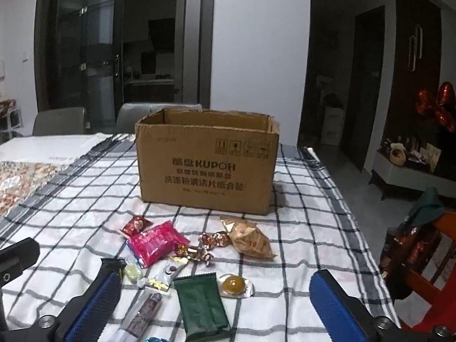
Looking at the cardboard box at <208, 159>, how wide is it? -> 22.6 centimetres
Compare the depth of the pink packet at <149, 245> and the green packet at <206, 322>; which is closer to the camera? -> The green packet
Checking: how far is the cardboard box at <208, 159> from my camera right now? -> 37.6 centimetres
